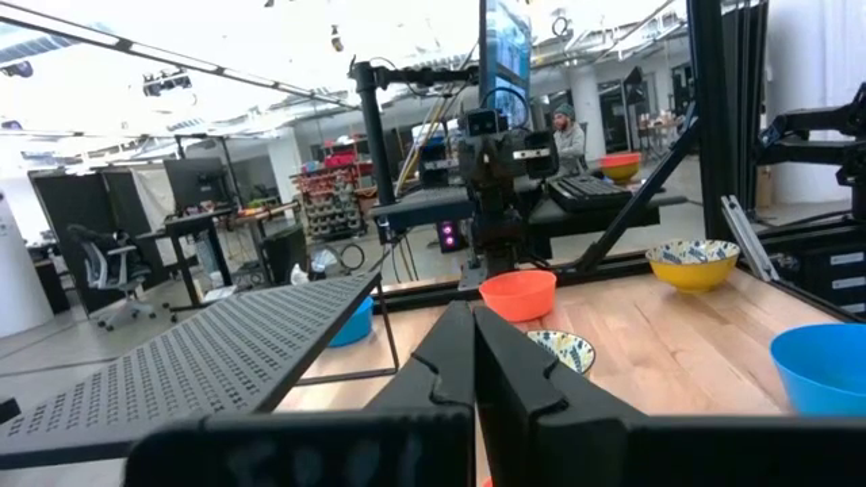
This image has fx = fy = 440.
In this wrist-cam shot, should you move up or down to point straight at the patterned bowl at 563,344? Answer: Go down to aim at the patterned bowl at 563,344.
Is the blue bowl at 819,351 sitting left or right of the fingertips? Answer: Confirmed: right.
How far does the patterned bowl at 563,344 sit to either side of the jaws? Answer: Around 11.3 cm right.
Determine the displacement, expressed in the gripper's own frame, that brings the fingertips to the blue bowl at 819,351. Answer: Using the gripper's own axes, the move from the fingertips to the blue bowl at 819,351 is 28.9 cm right, 13.8 cm down and 19.6 cm forward.
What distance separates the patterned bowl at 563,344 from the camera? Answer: Close to 43.0 cm.
